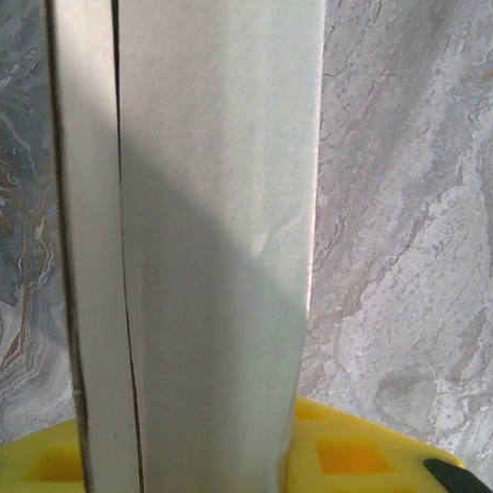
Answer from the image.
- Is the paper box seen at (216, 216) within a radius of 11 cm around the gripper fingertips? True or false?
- true
